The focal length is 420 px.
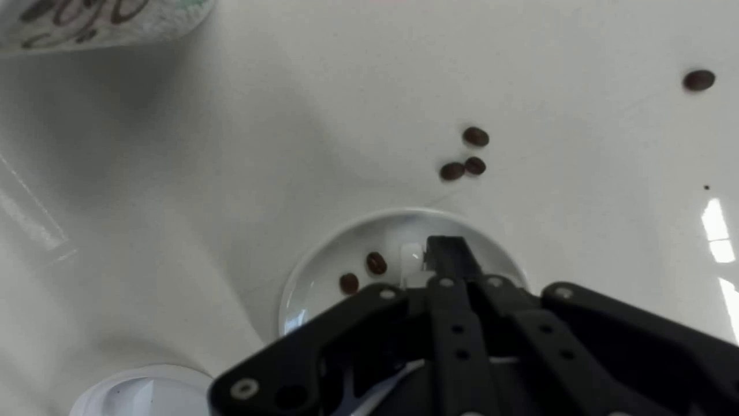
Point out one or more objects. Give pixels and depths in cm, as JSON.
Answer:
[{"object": "saucer", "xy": [324, 278], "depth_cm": 20.9}]

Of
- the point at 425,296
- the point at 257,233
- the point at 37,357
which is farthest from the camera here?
the point at 37,357

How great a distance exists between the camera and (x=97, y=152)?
193mm

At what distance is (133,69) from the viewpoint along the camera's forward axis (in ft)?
0.597

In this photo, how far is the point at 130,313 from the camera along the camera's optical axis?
217 mm

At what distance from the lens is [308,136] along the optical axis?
0.190 metres

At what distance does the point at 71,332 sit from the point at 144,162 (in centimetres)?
10.3

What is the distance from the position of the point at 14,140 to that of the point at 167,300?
0.099m

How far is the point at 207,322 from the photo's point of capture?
0.218 meters

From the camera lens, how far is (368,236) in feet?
0.665

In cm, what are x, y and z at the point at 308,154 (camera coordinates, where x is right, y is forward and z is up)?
(-2.9, 19.2, 2.5)

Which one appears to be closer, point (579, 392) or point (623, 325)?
point (579, 392)

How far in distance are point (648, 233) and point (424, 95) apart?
127mm

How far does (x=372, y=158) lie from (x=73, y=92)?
134 millimetres

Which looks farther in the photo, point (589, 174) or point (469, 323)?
point (589, 174)

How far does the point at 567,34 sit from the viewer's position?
0.177 meters

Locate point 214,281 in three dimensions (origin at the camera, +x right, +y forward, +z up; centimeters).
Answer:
(-7.8, 21.1, -3.6)

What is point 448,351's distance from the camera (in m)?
0.090
